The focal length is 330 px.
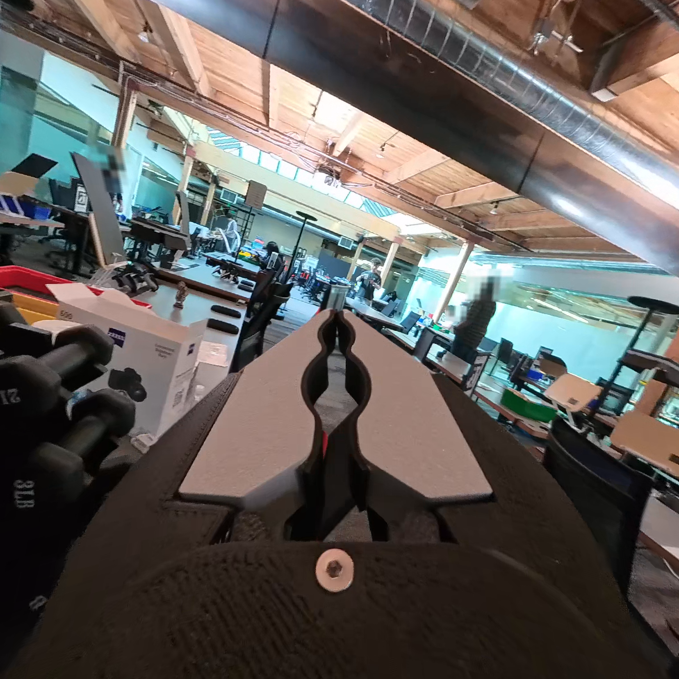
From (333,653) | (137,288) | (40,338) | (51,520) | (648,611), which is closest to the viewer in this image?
(333,653)

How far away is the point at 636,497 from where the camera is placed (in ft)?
2.782

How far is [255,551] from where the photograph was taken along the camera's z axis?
52 millimetres

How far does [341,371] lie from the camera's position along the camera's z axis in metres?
4.355

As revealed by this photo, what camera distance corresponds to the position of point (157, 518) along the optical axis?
0.199 feet

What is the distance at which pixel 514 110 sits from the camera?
265.5cm

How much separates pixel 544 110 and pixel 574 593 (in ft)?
9.728

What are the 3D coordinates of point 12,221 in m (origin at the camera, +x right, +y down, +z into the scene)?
(-2.473, -0.889, 2.489)

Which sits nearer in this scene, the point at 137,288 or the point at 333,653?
the point at 333,653

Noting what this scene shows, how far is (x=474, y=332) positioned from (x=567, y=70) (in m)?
2.864

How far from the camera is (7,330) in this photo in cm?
33.7

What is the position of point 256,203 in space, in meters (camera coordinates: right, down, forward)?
(-1.137, -1.842, 4.501)

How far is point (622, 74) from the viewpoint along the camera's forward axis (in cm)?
230.1

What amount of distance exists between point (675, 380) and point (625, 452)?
47.8 cm

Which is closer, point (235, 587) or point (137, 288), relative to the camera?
point (235, 587)

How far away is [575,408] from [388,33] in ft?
9.247

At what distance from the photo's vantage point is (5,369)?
0.257 m

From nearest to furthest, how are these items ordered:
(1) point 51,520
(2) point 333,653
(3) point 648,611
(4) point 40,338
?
(2) point 333,653 → (1) point 51,520 → (4) point 40,338 → (3) point 648,611

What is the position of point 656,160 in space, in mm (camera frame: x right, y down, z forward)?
(2298, -1294, 2413)

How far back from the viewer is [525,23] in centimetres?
232.7

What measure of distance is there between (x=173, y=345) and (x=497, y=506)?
2.206 feet

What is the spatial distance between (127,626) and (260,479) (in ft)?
0.092
